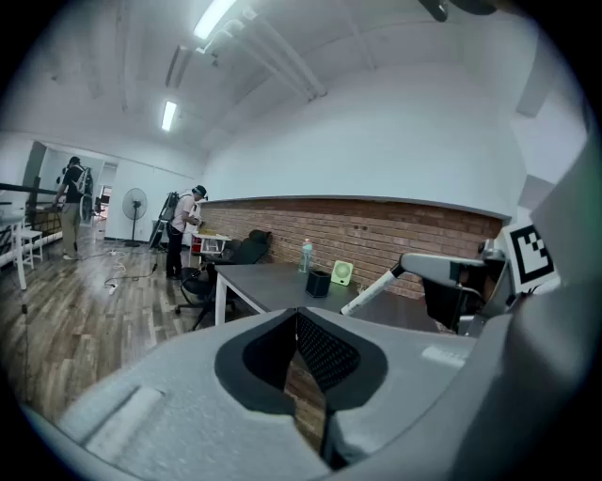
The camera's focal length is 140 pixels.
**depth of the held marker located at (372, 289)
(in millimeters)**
193 millimeters.

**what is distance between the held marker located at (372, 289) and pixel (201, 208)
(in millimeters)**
5018 millimeters.

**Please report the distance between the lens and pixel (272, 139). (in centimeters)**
177.6 centimeters.

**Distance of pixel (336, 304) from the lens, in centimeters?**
64.2 centimeters.

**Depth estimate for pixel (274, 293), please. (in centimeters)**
64.5 centimeters.

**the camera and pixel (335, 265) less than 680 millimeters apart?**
No.

